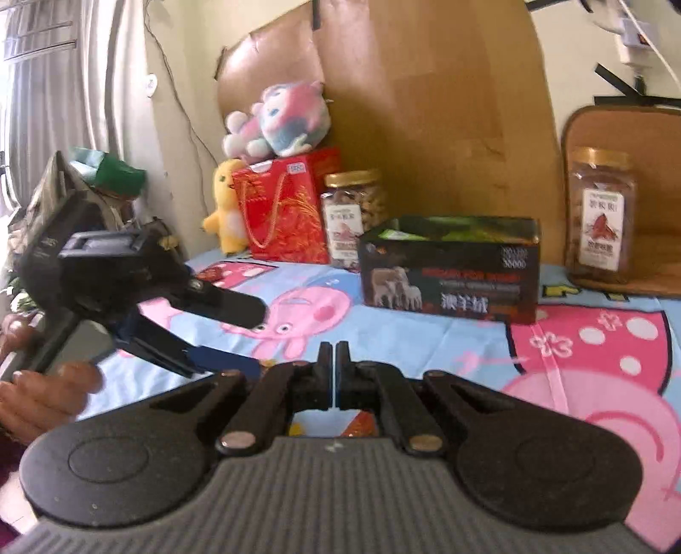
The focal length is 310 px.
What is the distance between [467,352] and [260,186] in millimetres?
453

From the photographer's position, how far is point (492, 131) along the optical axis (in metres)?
0.407

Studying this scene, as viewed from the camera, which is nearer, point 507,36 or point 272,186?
point 507,36

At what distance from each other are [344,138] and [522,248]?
0.422m

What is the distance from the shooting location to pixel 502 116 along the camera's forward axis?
38.8 cm

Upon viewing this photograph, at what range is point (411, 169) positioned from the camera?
519 millimetres

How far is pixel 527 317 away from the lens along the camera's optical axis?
25.9 cm

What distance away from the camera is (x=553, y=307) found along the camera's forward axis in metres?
0.274

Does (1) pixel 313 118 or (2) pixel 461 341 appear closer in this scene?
(2) pixel 461 341

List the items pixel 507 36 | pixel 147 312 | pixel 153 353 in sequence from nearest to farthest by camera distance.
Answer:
pixel 153 353 → pixel 507 36 → pixel 147 312

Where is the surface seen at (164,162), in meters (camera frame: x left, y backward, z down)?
(0.464, -0.752, -0.304)

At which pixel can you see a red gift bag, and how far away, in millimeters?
(285, 213), 545 millimeters

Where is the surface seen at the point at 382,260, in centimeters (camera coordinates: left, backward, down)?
(-5.4, -33.4, -1.3)

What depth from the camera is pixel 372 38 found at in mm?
441

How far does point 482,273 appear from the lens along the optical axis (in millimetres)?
273

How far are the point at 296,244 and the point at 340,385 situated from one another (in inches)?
18.79

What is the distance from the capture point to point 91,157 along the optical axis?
694 mm

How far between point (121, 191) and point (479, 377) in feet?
3.241
